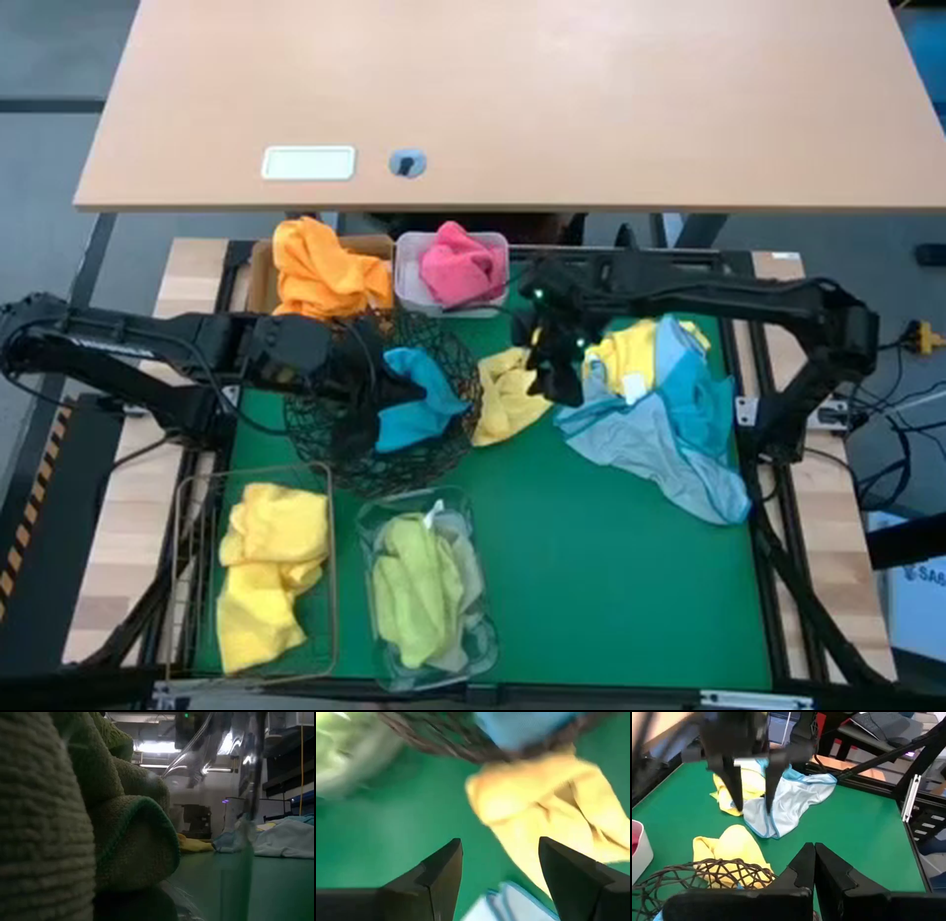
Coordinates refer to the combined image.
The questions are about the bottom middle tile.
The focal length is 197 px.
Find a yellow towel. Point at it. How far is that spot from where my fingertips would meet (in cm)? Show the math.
Where the fingertips would meet: at (498, 849), depth ~ 10.9 cm
Yellow towel: at (559, 816), depth ~ 22.2 cm
Forward = object depth - fingertip depth = 22.2 - 10.9 = 11.3 cm
Right of the fingertips ~ 8.0 cm
Down from the fingertips ~ -1.7 cm
Straight-line distance = sqrt(forward**2 + right**2 + down**2) = sqrt(11.3**2 + 8.0**2 + (-1.7)**2) = 13.9 cm
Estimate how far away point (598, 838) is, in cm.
21.6
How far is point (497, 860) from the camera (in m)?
0.259
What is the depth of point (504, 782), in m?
0.218
